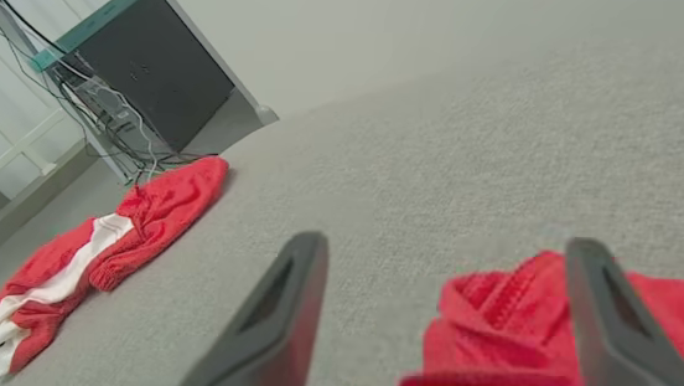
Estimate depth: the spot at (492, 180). It's about 28.1 cm away.
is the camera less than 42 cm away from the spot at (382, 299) yes
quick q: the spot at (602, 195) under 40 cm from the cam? yes
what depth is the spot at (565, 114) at Approximately 29.1 cm.
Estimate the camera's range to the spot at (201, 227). I'd say 48.4 cm.
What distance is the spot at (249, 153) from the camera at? That's 57.7 cm.
